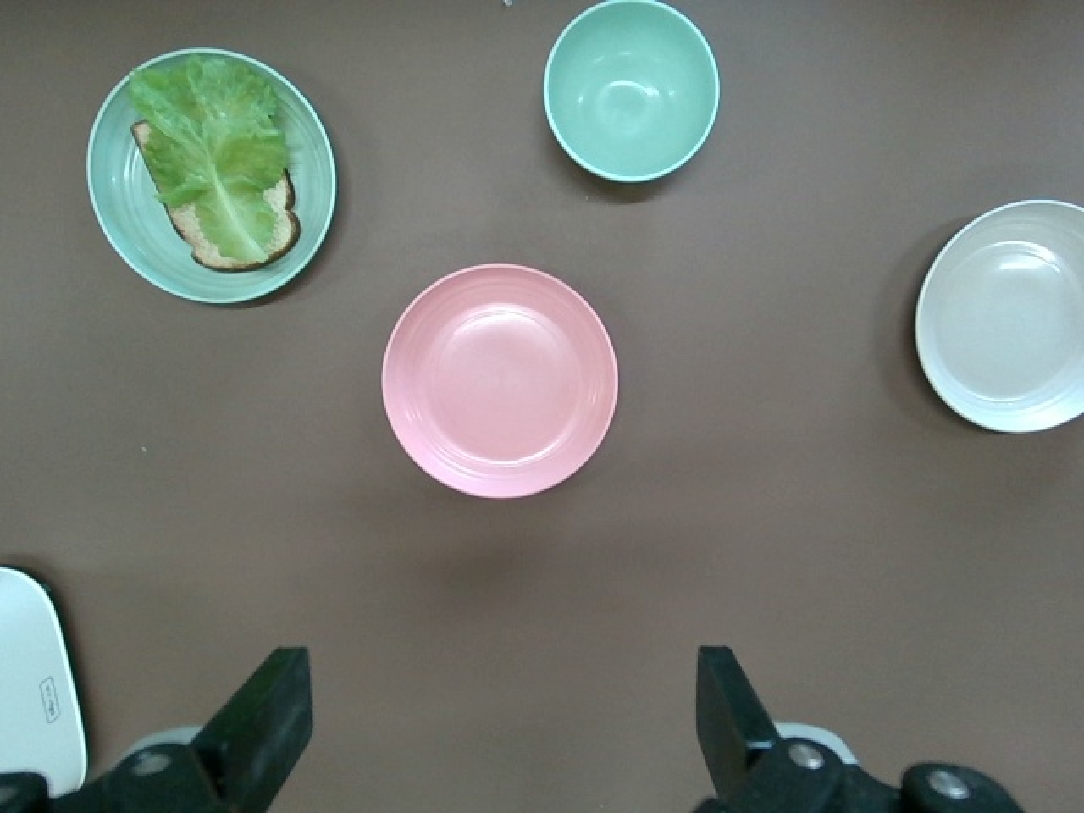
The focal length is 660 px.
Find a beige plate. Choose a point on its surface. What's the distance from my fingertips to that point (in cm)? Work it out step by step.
Where the fingertips would meet: at (506, 661), depth ≈ 16.4 cm
Beige plate: at (1008, 315), depth ≈ 57.3 cm
Ahead = object depth - fingertip depth = 57.3 - 16.4 = 40.9 cm
Right of the fingertips ≈ 41.7 cm
Down from the fingertips ≈ -14.8 cm
Straight-line distance = sqrt(ahead^2 + right^2 + down^2) = sqrt(40.9^2 + 41.7^2 + (-14.8)^2) = 60.3 cm
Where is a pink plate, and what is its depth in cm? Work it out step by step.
Position in the image: (500, 381)
Edges: (416, 298), (584, 465)
Size in the image = sqrt((584 - 416)^2 + (465 - 298)^2) = 237 px
Actual size ≈ 20.0 cm
Depth = focal length * actual size / size in the image = 660 * 20.0 / 237 = 55.7 cm
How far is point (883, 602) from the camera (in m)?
0.607
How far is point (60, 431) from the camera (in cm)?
57.5
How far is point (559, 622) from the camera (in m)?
0.605
